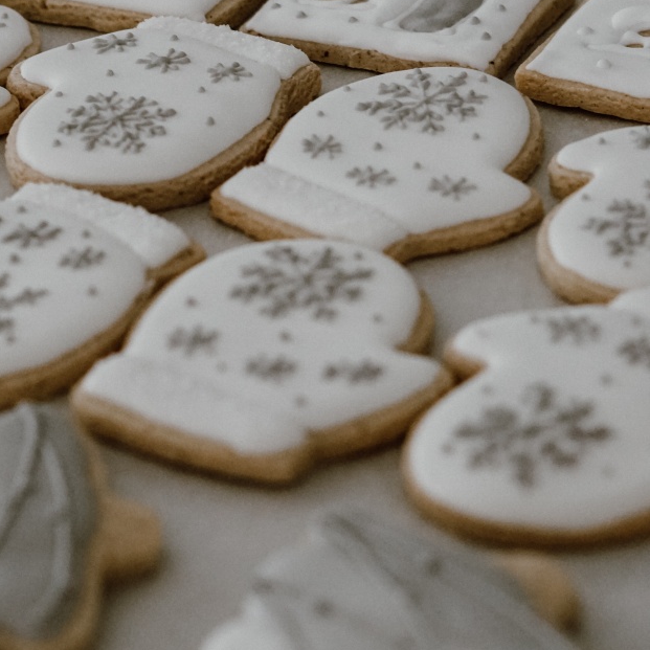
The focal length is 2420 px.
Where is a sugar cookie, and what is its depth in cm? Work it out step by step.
Pixel: (271, 363)
Edge pixels: (75, 407), (430, 327)
Apparent span = √((430 − 75)² + (407 − 327)²) = 364 px
Real span ≈ 7.0 cm
Depth = focal length × real span / apparent span = 2420 × 7.0 / 364 = 46.5 cm
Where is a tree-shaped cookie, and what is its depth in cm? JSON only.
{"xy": [378, 646], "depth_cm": 40.2}
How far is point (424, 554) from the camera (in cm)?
41.7
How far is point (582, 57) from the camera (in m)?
0.558
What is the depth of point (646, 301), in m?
0.474
